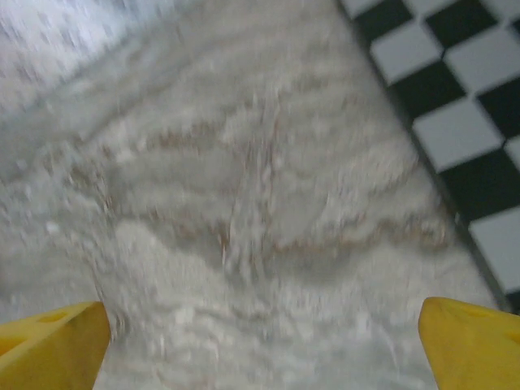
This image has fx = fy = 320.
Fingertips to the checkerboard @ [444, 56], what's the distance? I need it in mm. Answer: 232 millimeters.
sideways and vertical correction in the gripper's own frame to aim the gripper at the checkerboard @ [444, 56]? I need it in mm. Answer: Right 132 millimeters; up 66 millimeters.
